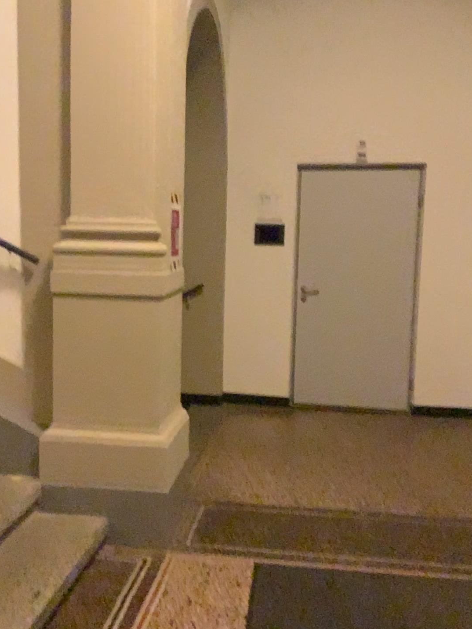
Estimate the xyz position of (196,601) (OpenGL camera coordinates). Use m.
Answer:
(-0.16, -1.14, -2.80)

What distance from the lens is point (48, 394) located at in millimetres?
3426

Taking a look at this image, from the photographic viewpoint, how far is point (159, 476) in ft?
10.7

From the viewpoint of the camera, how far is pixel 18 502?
3.13 meters

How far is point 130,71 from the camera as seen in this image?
3.13m

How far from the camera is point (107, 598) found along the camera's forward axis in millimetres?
2753

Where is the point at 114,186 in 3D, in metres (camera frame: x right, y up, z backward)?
(-0.56, 0.59, -3.19)

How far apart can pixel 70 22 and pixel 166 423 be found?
6.20 feet

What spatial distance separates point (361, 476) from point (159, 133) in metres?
2.34

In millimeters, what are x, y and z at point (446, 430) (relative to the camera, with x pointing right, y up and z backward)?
(1481, -815, -5008)

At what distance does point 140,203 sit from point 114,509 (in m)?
1.42

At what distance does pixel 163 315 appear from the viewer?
3.18 m

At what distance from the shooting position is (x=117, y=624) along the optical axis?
8.55ft

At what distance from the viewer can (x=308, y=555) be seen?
10.6 feet

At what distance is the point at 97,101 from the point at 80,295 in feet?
2.93

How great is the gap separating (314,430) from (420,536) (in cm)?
153

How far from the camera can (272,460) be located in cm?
438
